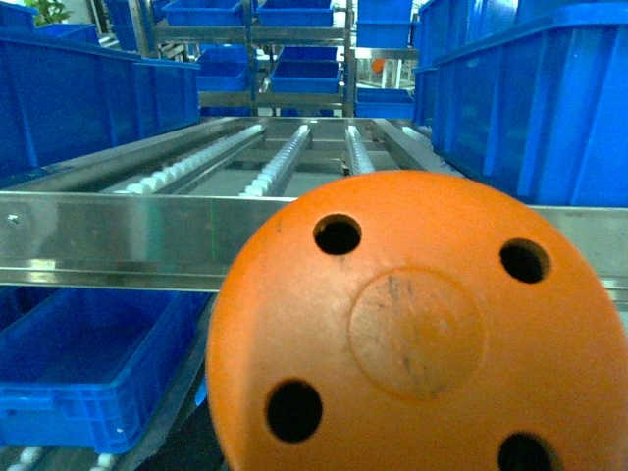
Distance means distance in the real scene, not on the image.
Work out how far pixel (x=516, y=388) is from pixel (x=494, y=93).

That's roughly 18.2 inches.

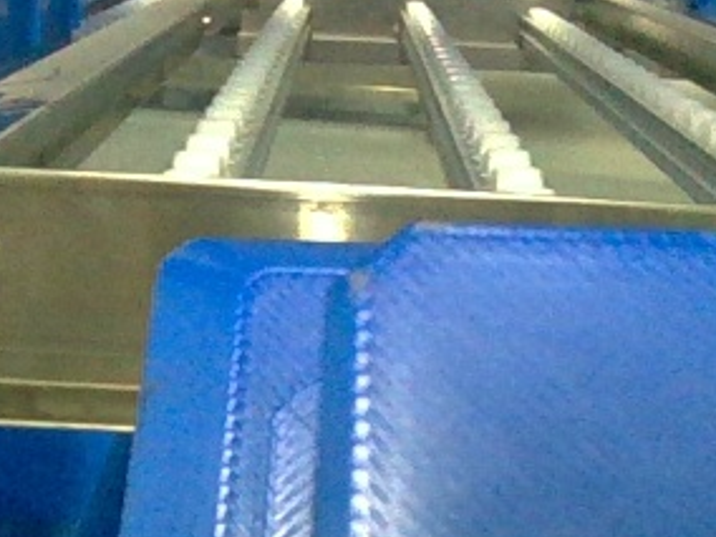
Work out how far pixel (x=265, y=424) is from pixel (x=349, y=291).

That's roughly 0.4 inches.

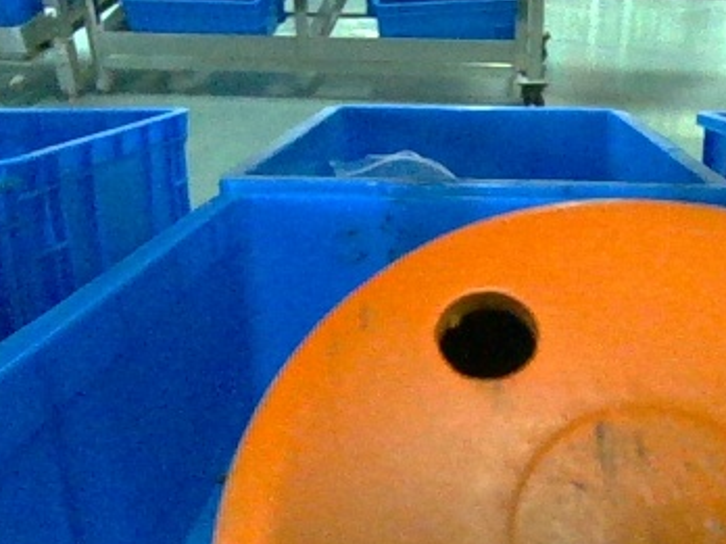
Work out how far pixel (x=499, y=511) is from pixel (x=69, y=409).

That's roughly 11.3 inches.

